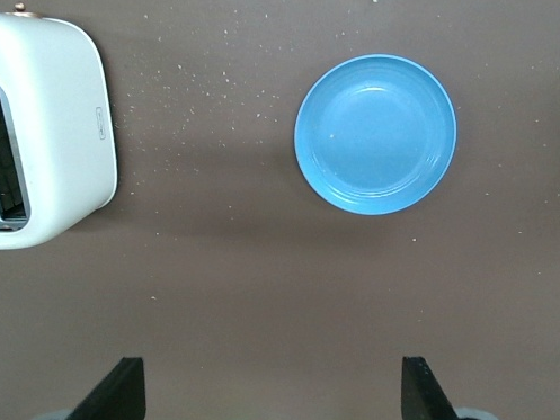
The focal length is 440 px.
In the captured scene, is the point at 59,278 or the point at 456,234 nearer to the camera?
the point at 456,234

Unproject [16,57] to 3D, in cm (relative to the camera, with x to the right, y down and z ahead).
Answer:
(-22.9, -13.2, 38.6)

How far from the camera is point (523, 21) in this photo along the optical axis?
0.50 meters

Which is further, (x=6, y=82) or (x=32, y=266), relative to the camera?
(x=32, y=266)

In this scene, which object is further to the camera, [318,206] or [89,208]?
[318,206]

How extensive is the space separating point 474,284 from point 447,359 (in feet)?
0.44

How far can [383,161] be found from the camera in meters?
0.55

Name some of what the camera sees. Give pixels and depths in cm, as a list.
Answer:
- blue plate (375, 134): 54.3 cm
- toaster (51, 117): 41.8 cm

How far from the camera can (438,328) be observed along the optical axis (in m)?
0.64

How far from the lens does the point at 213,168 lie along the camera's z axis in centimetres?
57.5

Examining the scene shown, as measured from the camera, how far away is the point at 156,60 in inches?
20.98

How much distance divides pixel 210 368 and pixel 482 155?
0.50m

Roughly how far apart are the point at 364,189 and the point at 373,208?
2.8cm

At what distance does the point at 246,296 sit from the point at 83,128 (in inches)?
12.25

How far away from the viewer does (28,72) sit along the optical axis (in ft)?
1.29

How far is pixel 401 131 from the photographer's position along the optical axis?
53.8cm

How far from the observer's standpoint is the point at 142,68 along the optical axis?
53.7 cm

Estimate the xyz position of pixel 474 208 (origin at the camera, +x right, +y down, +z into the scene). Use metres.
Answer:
(0.265, -0.001, 0.579)
